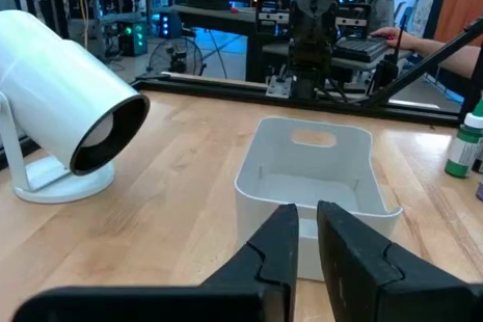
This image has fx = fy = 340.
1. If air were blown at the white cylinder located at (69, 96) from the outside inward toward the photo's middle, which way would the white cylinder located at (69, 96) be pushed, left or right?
Right
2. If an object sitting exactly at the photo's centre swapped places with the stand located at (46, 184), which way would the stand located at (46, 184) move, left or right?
Right
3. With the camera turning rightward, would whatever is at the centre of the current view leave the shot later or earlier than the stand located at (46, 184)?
Later
